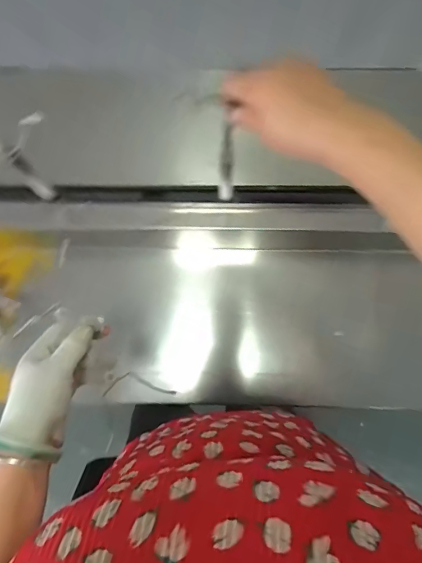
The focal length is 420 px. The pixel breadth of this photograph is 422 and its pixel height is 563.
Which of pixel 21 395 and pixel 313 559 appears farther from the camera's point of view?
pixel 21 395

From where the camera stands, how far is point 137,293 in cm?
90.6

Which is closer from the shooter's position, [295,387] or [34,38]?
[34,38]

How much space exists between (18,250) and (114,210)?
6.44 inches

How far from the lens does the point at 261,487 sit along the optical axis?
25.9 centimetres

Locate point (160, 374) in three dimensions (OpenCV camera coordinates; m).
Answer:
(-0.114, 0.212, 0.959)

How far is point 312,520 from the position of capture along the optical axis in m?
0.231

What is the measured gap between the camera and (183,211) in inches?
25.98

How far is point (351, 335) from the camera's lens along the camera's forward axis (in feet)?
2.862

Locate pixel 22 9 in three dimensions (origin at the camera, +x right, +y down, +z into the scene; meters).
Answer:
(-0.270, -0.389, 0.602)

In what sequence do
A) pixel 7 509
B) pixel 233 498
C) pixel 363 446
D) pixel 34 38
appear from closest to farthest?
pixel 233 498 → pixel 7 509 → pixel 34 38 → pixel 363 446

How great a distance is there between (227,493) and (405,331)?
641 mm

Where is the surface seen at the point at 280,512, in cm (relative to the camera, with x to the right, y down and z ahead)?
(4.0, 13.1, 23.9)

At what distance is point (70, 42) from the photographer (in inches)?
26.96

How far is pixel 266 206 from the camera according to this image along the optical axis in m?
0.657

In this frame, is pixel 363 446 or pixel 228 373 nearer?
pixel 363 446

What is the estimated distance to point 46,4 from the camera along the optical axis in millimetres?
629

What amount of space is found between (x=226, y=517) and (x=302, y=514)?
0.142 feet

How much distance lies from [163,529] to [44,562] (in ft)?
0.228

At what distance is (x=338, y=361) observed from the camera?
2.923 ft

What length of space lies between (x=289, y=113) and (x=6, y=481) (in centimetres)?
40.0

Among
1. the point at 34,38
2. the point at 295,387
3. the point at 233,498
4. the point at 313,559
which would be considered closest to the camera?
the point at 313,559

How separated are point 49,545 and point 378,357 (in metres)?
0.720
